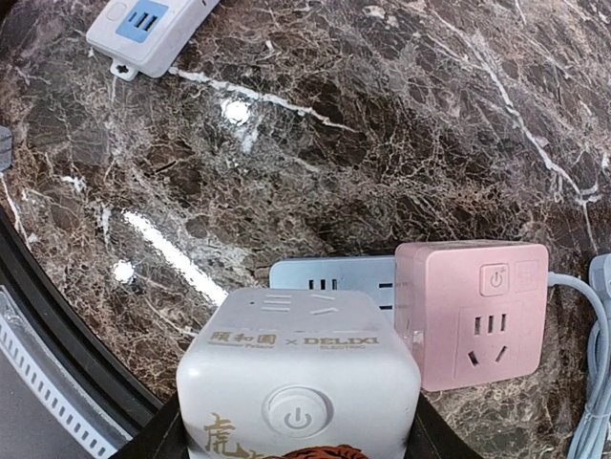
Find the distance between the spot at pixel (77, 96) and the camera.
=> 22.2 cm
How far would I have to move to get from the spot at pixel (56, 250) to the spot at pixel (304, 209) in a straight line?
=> 20.9 cm
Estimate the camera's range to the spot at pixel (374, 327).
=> 8.1 cm
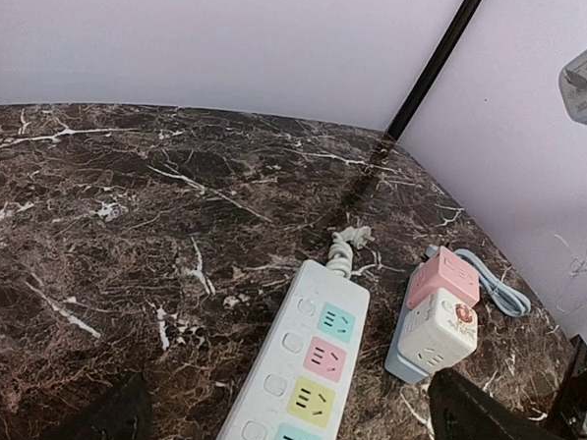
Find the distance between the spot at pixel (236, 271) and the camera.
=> 33.1 cm
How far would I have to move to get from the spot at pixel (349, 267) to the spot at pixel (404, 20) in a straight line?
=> 60.9 cm
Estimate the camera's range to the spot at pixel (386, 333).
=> 35.0 cm
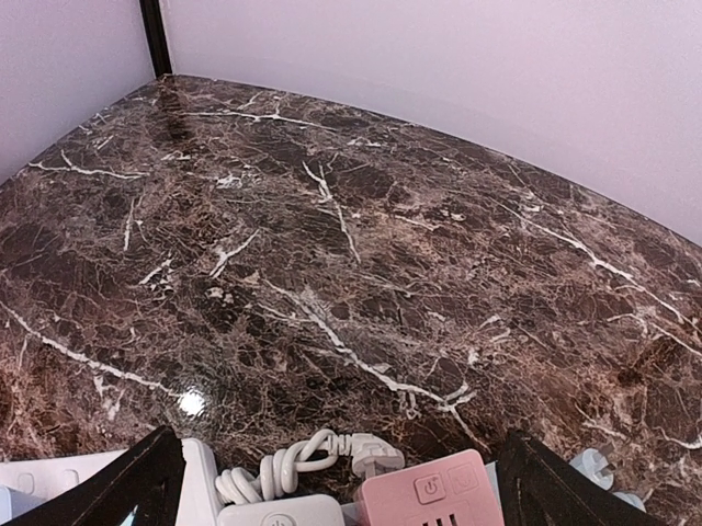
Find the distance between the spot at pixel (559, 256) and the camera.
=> 35.7 cm
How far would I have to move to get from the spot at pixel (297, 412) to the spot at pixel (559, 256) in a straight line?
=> 30.7 cm
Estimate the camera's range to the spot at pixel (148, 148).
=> 47.3 cm
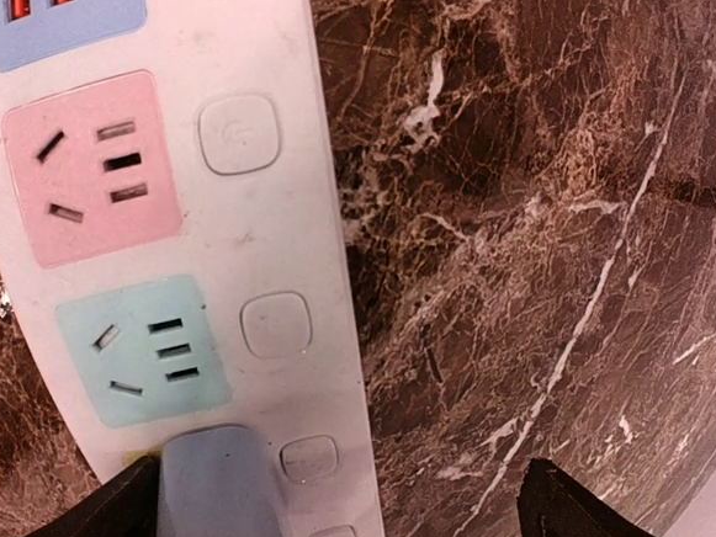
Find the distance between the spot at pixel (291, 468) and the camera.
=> 10.3 cm
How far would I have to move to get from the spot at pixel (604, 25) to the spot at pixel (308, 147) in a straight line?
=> 14.1 cm
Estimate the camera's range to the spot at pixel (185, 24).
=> 6.5 cm
